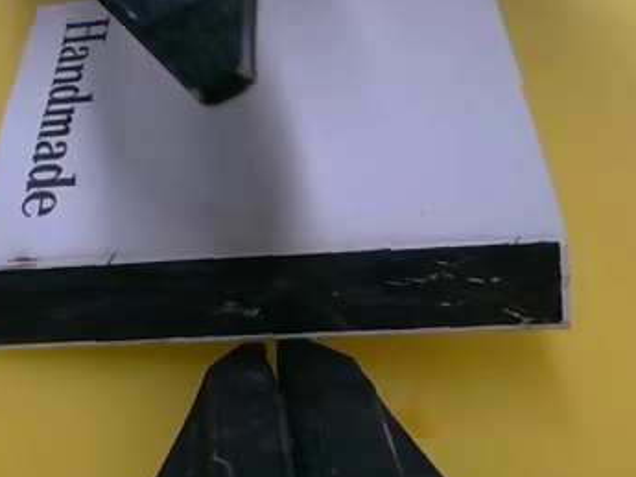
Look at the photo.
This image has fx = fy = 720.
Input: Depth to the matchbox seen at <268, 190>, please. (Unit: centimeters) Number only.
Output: 10.5
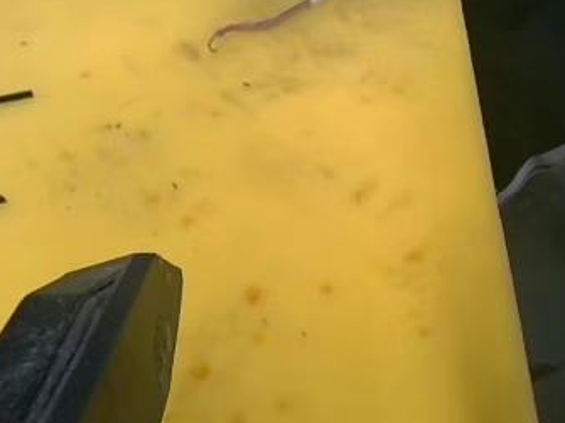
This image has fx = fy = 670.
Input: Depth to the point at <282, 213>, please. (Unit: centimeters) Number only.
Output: 24.4
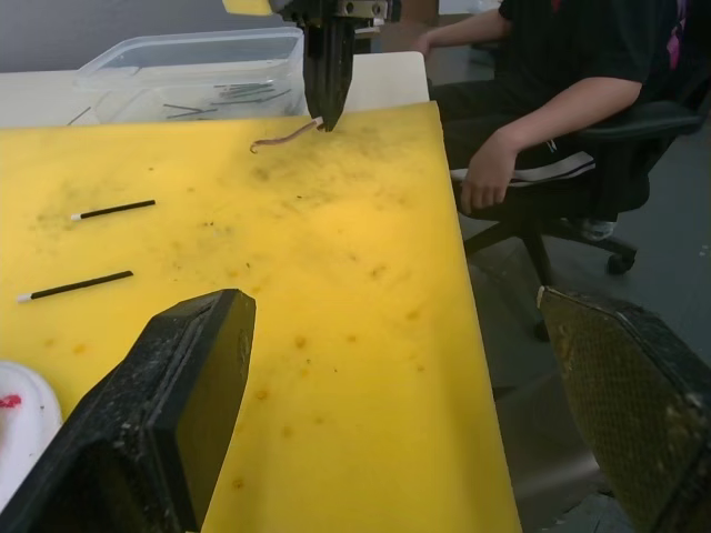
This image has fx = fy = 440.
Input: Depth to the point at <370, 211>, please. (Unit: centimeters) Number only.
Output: 27.5
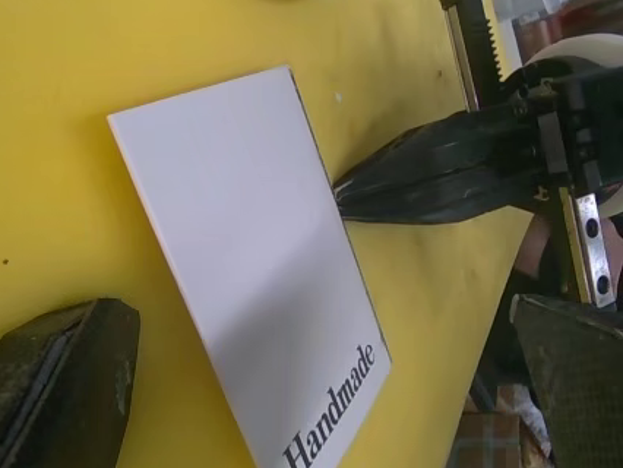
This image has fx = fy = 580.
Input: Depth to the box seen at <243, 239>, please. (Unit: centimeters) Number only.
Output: 10.9
